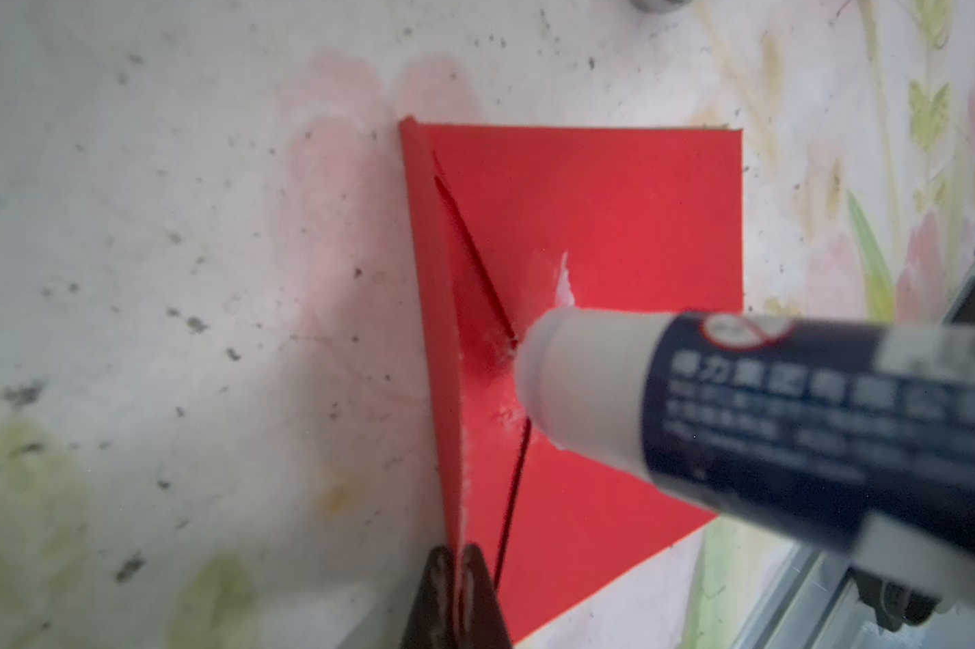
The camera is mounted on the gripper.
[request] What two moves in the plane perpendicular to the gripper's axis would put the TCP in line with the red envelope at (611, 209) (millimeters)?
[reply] The gripper should go 39 mm to the right and 58 mm up.
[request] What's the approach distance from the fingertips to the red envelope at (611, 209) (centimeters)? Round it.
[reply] That'd be 5 cm.
